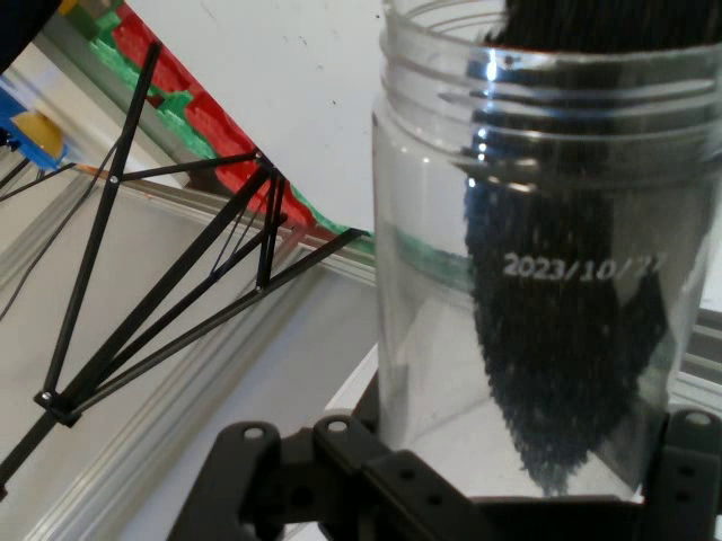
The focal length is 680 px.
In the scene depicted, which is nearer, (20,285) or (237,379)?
(237,379)

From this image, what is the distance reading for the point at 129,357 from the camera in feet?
3.18

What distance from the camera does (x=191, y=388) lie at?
121.0cm

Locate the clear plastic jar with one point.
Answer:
(530, 258)

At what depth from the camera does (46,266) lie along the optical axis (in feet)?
7.69

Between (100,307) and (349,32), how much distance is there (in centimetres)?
158.3

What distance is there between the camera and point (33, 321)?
209.4 cm

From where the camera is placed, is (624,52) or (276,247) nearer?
(624,52)

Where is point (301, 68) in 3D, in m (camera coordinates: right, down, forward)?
(-0.050, -0.173, 0.582)

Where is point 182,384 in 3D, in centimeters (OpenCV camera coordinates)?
(-31.7, 20.3, 121.6)

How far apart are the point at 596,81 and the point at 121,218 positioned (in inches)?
87.62

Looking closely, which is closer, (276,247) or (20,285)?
(276,247)

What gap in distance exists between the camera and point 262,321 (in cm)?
122.4

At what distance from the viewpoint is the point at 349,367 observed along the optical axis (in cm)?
102.1

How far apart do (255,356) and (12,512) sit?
57.2cm

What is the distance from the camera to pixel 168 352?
0.89 m

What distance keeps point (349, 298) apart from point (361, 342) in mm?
115

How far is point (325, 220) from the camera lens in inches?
43.51
